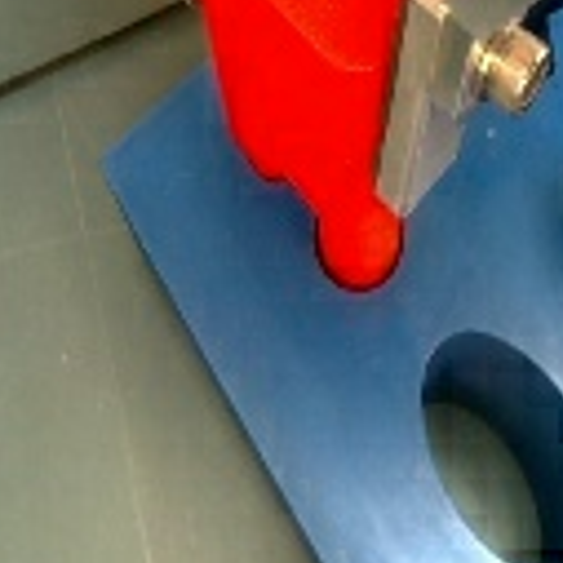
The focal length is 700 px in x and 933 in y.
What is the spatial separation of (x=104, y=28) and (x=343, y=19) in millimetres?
158

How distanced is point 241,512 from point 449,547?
72 millimetres

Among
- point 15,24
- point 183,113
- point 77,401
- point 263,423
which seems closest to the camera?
point 263,423

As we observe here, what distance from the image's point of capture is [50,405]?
0.22 metres

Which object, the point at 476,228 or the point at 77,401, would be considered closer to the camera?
the point at 476,228

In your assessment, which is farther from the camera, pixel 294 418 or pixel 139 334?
pixel 139 334

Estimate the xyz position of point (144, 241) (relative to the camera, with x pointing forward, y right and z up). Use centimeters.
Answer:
(17.6, -3.5, 0.8)

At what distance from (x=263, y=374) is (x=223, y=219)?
32 mm

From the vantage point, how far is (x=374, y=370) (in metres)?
0.16

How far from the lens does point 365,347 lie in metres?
0.17

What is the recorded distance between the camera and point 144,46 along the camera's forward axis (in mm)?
256

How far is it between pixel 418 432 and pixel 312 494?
26 mm

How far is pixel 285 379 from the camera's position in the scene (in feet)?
0.54

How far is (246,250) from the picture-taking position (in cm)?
17.4

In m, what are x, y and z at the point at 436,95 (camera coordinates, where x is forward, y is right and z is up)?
(0.108, 0.024, 0.022)

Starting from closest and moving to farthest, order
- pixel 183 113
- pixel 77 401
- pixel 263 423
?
1. pixel 263 423
2. pixel 183 113
3. pixel 77 401

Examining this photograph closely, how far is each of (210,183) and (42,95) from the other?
0.11m

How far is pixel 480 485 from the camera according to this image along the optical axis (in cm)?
20.1

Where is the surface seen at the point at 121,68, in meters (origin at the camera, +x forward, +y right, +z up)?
(0.254, -0.060, 0.060)

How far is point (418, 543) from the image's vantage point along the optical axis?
6.03 inches

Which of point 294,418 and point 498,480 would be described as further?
point 498,480

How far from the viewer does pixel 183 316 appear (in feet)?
0.56

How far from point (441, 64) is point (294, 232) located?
0.08m
